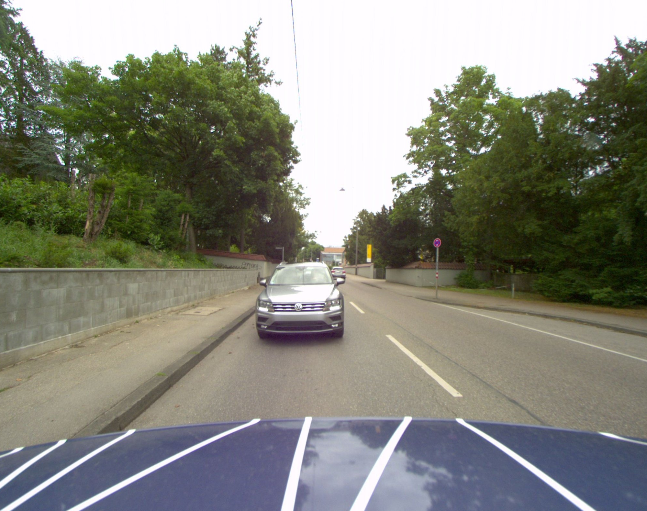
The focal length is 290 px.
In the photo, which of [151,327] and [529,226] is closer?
[151,327]

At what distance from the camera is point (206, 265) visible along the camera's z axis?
16.7 metres

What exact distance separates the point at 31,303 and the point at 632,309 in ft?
59.2

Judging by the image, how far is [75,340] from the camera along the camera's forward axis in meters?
4.66

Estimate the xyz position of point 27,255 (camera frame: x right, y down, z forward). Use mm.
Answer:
(-6295, 11, 5936)

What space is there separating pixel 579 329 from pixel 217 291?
1246 cm

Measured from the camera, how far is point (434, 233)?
2643 centimetres

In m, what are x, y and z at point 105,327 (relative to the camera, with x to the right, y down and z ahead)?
(-4.20, 1.38, 5.37)

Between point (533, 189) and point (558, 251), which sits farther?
point (558, 251)

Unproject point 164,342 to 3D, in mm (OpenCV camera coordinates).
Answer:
(-3158, 1714, 5590)

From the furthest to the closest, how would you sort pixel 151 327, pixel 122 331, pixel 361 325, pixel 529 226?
pixel 529 226
pixel 361 325
pixel 151 327
pixel 122 331

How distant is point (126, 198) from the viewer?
415 inches

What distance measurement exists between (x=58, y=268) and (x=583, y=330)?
13301mm

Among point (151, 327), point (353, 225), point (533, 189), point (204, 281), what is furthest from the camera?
point (353, 225)

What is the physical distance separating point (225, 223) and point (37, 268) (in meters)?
13.7

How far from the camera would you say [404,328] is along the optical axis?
7.64m

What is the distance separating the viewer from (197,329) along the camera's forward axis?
6789 millimetres

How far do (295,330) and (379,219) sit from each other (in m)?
24.2

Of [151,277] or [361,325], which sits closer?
[151,277]

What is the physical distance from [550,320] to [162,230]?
15181 millimetres

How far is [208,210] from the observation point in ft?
59.5

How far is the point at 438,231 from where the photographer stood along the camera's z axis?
2571 cm

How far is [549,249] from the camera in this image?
14.3m
